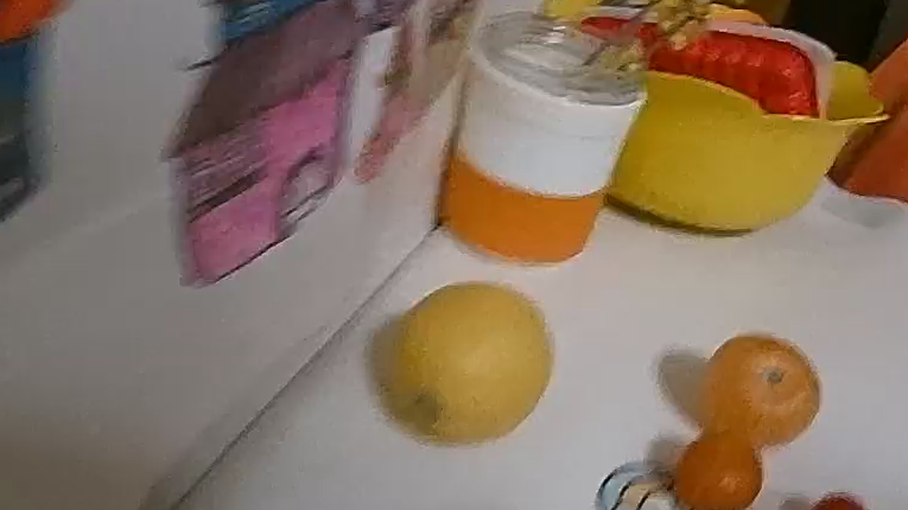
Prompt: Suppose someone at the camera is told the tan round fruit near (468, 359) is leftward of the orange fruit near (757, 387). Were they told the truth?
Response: yes

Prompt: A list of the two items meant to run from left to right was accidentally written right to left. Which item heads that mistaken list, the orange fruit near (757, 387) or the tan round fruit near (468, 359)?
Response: the orange fruit

